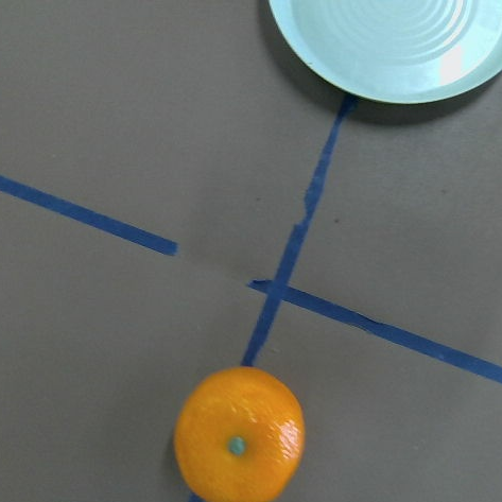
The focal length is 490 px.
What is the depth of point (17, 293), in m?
0.325
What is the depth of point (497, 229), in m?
0.323
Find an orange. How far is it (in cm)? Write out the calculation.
Pixel: (240, 427)
Edge pixels: (182, 409), (296, 467)
Size in pixels = sqrt((296 - 182)^2 + (467 - 409)^2) = 128 px
Actual size ≈ 7.0 cm
Depth = focal length * actual size / size in pixels = 490 * 7.0 / 128 = 26.8 cm
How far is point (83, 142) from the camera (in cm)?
33.7
